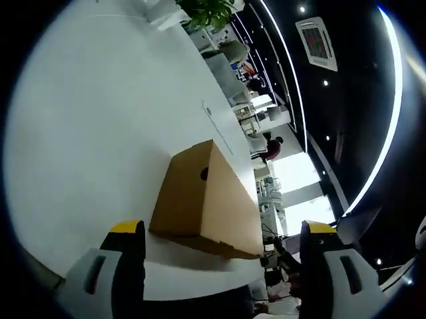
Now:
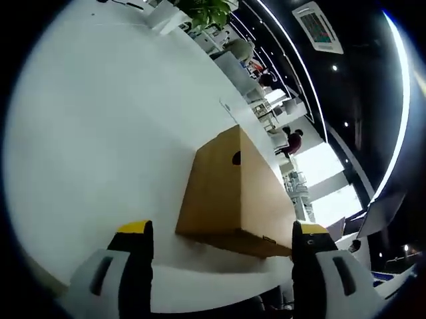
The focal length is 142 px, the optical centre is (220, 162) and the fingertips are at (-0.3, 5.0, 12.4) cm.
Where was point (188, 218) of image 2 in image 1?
[159, 219]
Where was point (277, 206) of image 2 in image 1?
[238, 214]
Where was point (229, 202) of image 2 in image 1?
[193, 210]
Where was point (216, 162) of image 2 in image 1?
[186, 173]
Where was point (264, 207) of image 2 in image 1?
[225, 217]
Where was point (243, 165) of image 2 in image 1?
[209, 180]
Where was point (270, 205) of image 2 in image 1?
[231, 214]
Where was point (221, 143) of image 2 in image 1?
[192, 157]
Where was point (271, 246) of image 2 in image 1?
[230, 249]
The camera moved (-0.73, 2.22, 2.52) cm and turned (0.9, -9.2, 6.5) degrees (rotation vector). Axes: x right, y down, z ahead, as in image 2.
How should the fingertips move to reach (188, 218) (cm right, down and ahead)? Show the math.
Match in image 1: (159, 219)
Lens distortion: too large to triangulate
Depth by eye: about 15.4 cm
Right of the camera: about -3.9 cm
Down from the camera: about 6.5 cm
Offset = (right, down, depth) - fingertips = (-3.9, 6.5, 15.4) - (-0.3, 5.0, 12.4) = (-3.6, 1.5, 3.0) cm
Between the fingers? no
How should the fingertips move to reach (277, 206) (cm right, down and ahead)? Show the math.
Match in image 1: (238, 214)
Lens distortion: too large to triangulate
Depth by eye: about 20.9 cm
Right of the camera: about 9.1 cm
Down from the camera: about 7.0 cm
Offset = (right, down, depth) - fingertips = (9.1, 7.0, 20.9) - (-0.3, 5.0, 12.4) = (9.4, 2.0, 8.5) cm
Between the fingers? no
